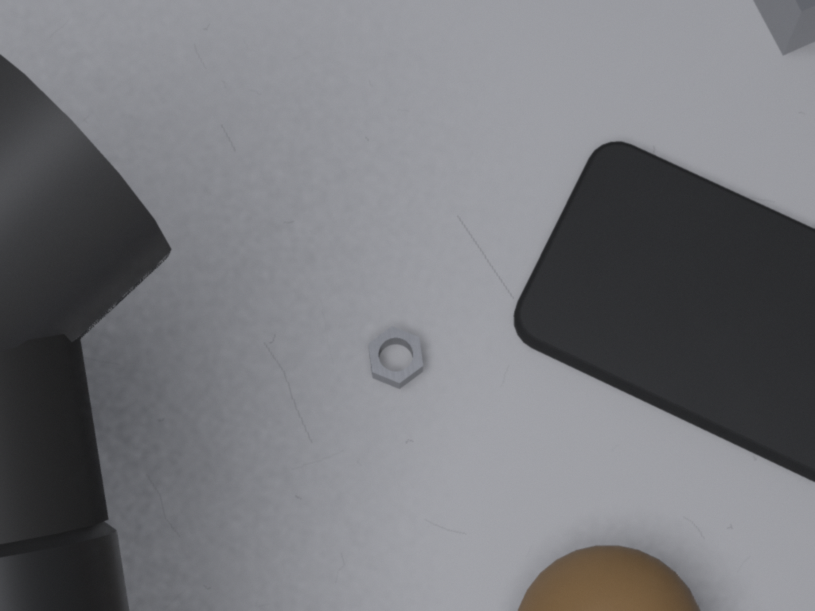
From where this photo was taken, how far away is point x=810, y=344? roughly 31 in
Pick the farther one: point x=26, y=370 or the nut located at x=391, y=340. the nut located at x=391, y=340
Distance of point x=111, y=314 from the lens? roughly 31 in
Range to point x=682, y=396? roughly 30 in
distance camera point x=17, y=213 roughly 23 in
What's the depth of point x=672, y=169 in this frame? roughly 31 in
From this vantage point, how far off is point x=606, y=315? roughly 31 in
